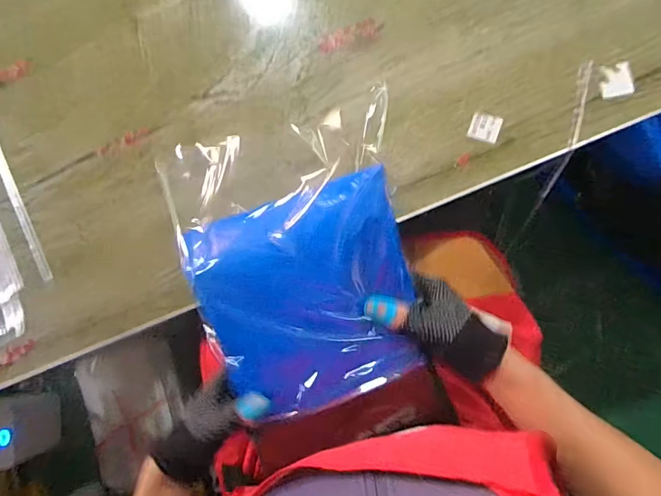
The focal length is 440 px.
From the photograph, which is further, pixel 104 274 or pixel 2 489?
pixel 2 489

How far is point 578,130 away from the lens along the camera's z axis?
46.7 centimetres

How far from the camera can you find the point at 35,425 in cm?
88.5

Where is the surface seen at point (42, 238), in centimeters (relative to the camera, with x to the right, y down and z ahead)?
(-34.4, -1.1, 51.1)

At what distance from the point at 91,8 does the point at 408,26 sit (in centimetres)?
38.7

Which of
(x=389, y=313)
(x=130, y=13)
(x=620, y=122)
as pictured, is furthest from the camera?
(x=130, y=13)

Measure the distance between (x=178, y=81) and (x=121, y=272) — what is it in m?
0.24

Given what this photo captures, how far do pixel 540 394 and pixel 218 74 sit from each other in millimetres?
465

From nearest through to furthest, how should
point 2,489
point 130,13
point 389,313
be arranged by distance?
1. point 389,313
2. point 130,13
3. point 2,489

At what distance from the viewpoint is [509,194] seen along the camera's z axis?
53.5cm

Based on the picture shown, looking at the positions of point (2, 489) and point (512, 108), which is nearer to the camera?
point (512, 108)

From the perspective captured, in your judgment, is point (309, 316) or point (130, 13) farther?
point (130, 13)

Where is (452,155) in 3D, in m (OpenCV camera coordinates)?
(0.129, -0.098, 0.480)

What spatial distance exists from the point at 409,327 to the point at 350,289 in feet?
0.20

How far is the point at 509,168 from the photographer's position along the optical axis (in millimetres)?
471

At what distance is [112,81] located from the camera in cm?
52.7

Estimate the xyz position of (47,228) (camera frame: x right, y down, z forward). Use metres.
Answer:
(-0.339, -0.023, 0.513)

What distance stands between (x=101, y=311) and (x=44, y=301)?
71mm

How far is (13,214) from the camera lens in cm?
50.9

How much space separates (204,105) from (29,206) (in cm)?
24.3

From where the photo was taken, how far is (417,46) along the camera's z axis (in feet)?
1.63

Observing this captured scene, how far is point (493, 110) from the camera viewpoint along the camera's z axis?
1.580ft

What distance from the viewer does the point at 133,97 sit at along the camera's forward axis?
0.52 m
